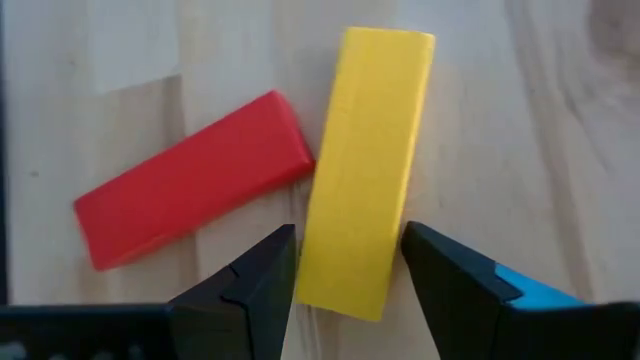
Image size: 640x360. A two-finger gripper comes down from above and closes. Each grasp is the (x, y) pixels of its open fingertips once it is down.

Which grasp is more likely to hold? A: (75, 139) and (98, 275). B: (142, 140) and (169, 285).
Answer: B

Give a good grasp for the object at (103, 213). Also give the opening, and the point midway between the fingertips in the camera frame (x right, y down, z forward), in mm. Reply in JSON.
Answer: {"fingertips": [[175, 126], [224, 250]], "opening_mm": 53, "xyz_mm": [-49, 2, 126]}

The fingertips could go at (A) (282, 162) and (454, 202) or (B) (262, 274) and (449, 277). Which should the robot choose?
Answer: B

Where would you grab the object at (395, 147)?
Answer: [[310, 60], [437, 223]]

